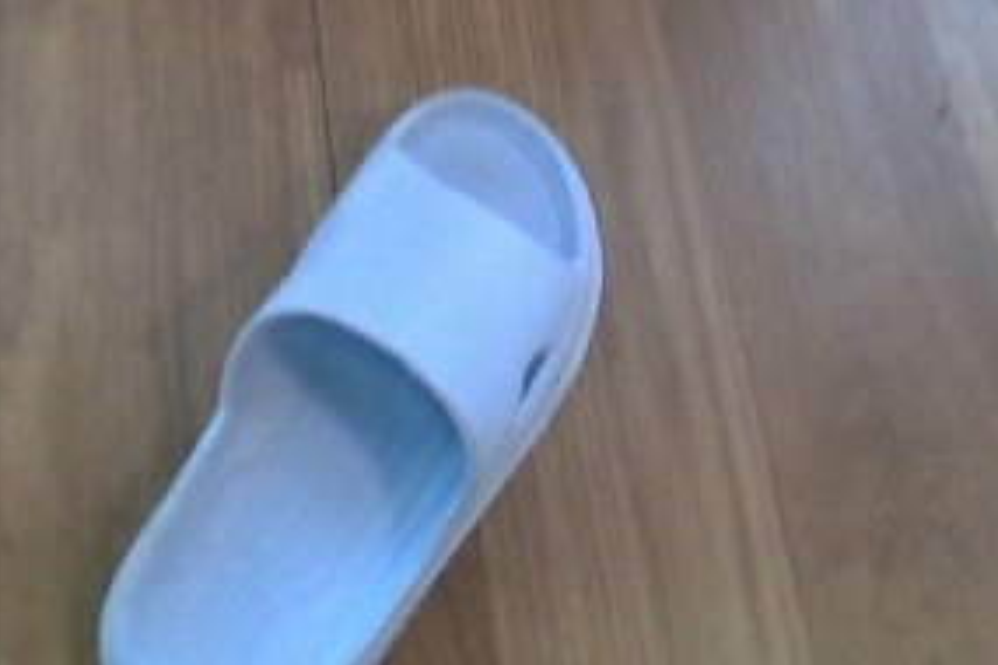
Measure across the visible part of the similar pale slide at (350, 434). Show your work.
Real size ≈ 10.1 cm
Opposite edges: (231, 351), (475, 522)
Size in the image = √((475 − 231)² + (522 − 351)²) = 298 px
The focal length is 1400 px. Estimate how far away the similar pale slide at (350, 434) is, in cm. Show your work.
Distance = focal length × real size / size in the image = 1400 × 10.1 / 298 = 47.4 cm
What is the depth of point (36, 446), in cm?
49.7
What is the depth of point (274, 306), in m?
0.471
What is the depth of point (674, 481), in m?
0.498
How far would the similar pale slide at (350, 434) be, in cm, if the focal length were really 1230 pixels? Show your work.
Distance = focal length × real size / size in the image = 1230 × 10.1 / 298 = 41.7 cm
